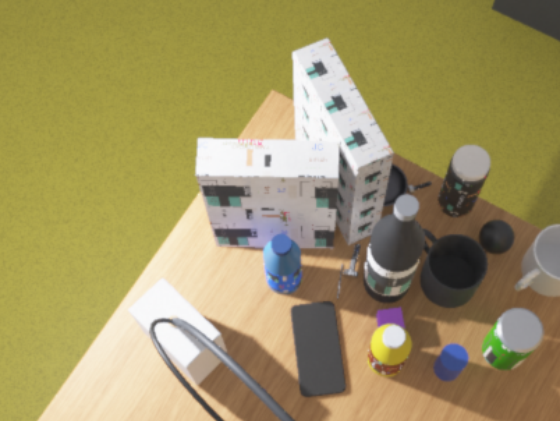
Find the distance between the phone seen at (x=318, y=349) and the spot at pixel (x=325, y=305). I need it in centimetres. Just the number.
Answer: 7
What distance separates the ball seen at (x=496, y=237) from the camera? I need it in centimetres. Just the number.
Answer: 131
What's the camera depth reading for the cylinder seen at (x=450, y=361)? I need it in centimetres. Just the number.
Answer: 121
Camera distance of the phone seen at (x=318, y=349)? I need it in centimetres. Just the number.
Answer: 129
Let me know the depth of the box seen at (x=354, y=134). I need it in centimetres. Just the number.
Answer: 113
200 cm — is the spot at pixel (x=195, y=317) closer than that to the camera?
Answer: yes
From where this photo was taken, how far away is the spot at pixel (x=300, y=117)? I need it in centimetres. Just the number.
Answer: 132
How far is the spot at pixel (x=549, y=333) from me, looking through this camera? I need it in centimetres. Just the number.
Answer: 130
